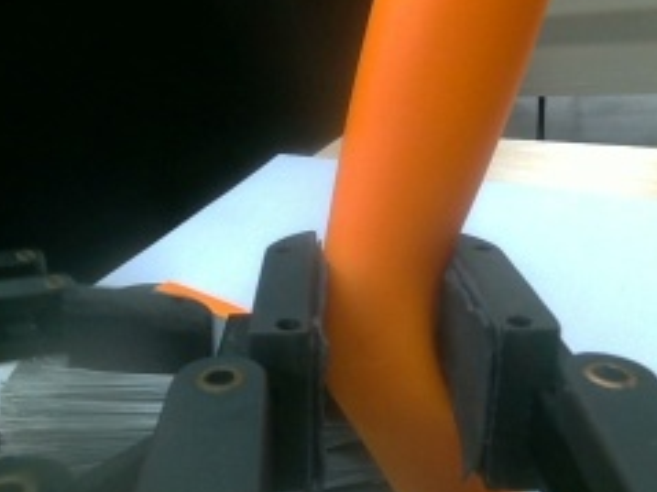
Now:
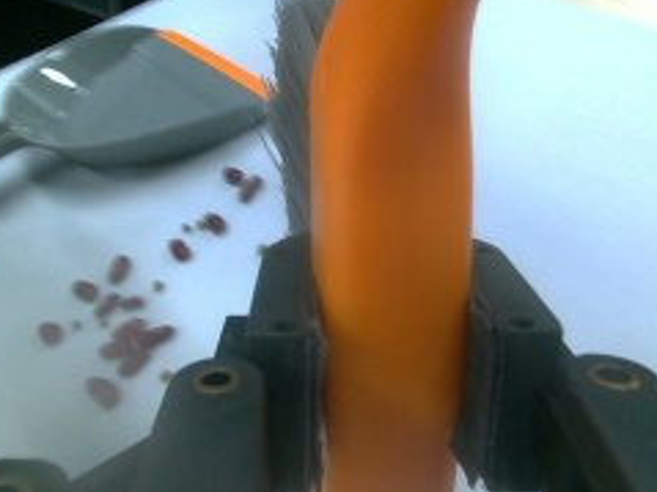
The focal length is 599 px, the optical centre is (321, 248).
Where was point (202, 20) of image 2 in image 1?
[199, 266]
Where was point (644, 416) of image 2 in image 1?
on the gripper
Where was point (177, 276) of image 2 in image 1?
out of view
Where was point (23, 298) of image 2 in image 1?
out of view
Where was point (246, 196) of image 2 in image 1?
hidden
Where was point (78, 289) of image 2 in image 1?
out of view
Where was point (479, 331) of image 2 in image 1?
on the gripper
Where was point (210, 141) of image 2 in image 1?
hidden
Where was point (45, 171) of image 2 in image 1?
hidden
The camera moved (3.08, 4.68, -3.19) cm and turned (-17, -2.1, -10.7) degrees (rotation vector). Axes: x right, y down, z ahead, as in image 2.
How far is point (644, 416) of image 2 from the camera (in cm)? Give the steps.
Same point in image 1: it moves with the camera, so can't triangulate
Depth ≈ 6.2 cm
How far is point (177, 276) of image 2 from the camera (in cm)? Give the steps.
Same point in image 1: out of view, so can't triangulate
Depth ≈ 29.1 cm
